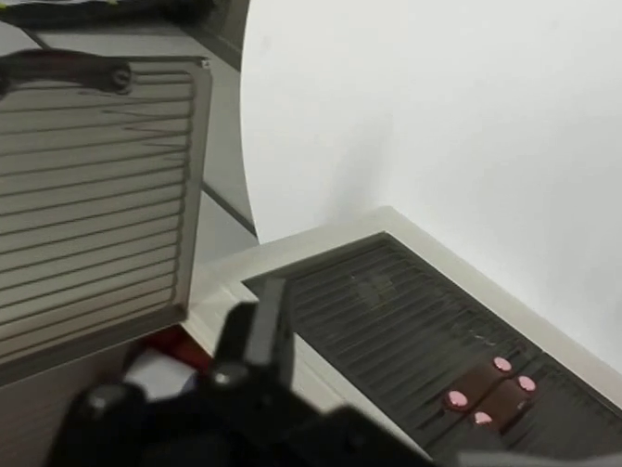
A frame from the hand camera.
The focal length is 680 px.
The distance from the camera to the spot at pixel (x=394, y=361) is 21.0 inches.
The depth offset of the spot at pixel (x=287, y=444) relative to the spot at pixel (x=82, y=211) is -13.2 inches.
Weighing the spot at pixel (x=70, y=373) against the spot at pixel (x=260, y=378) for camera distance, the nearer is the spot at pixel (x=260, y=378).
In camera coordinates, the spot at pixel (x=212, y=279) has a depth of 21.6 inches.
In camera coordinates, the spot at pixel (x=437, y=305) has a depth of 24.4 inches.
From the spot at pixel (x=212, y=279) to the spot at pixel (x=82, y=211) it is 5.7 inches.
